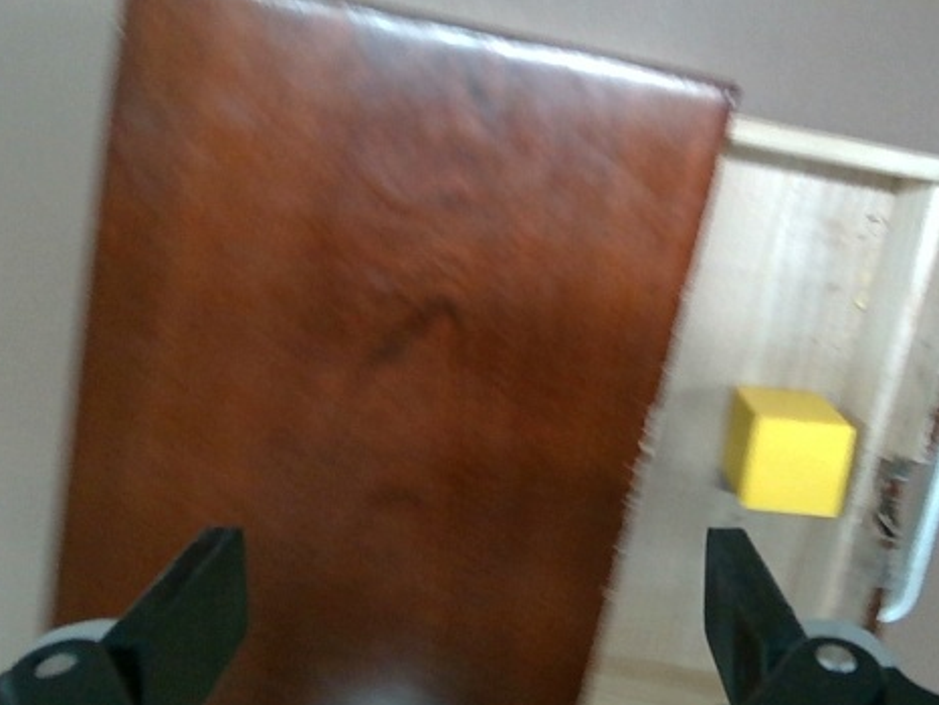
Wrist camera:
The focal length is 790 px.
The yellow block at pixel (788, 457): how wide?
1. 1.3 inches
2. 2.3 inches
2
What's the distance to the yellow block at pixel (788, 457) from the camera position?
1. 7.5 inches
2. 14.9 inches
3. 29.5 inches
2
